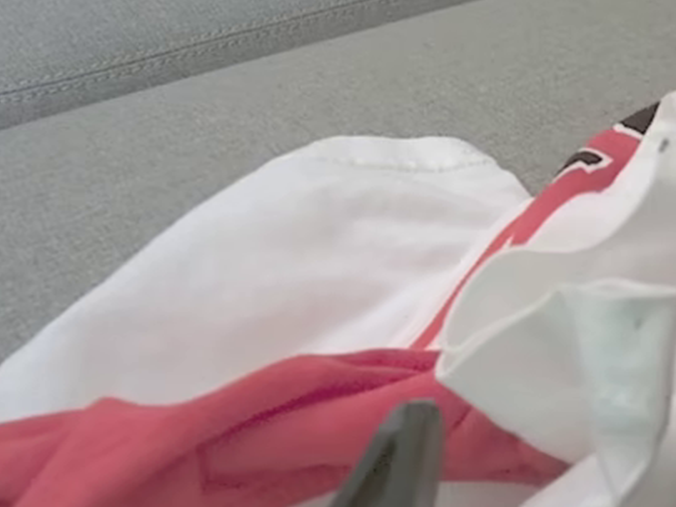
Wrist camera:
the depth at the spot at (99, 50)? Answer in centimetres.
About 52.8 centimetres.
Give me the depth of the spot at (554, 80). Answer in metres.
About 0.302 metres.
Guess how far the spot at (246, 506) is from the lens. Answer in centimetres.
About 12.7 centimetres.
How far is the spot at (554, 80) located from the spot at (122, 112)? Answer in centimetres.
About 16.5 centimetres.
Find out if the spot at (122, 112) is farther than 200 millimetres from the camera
Yes.
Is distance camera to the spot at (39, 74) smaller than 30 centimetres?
No.
